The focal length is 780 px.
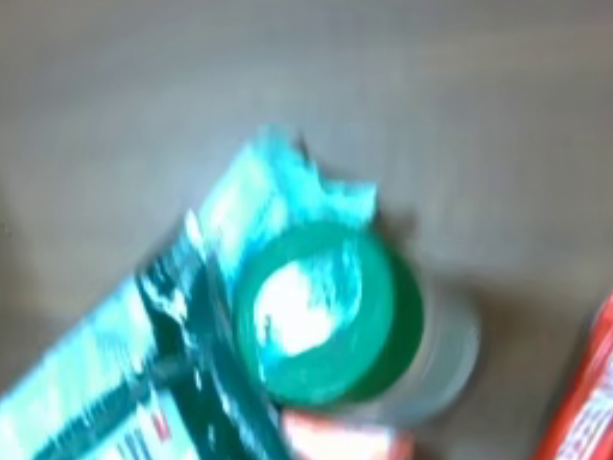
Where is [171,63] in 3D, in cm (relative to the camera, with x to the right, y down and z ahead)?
(-8.0, -9.7, 46.0)

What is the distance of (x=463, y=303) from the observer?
31.0 cm

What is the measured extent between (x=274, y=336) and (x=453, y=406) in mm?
92

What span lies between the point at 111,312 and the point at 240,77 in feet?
0.473

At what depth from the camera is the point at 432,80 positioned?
36.1cm

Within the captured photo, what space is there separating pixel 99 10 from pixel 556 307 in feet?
1.167

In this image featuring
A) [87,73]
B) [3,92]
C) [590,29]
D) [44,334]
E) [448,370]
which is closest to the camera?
[448,370]

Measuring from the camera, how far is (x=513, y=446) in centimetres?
29.7

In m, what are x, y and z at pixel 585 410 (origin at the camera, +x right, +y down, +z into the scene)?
(0.097, 0.064, 0.274)

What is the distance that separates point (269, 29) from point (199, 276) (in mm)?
144

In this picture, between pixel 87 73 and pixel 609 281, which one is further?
pixel 87 73

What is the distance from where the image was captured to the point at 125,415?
356 mm

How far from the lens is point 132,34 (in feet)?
1.595

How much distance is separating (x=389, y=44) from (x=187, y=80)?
12.8 centimetres

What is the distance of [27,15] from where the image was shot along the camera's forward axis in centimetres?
55.5

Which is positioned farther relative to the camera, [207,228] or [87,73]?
[87,73]

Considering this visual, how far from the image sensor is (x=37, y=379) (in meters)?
0.408

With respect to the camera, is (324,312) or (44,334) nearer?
(324,312)

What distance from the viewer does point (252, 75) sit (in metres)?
0.421

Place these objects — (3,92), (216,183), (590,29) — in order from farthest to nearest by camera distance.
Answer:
(3,92) > (216,183) > (590,29)

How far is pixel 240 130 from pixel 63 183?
0.453 feet

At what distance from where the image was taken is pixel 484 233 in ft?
1.074

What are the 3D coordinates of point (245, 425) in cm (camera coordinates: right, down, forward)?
(-2.6, 8.2, 32.3)
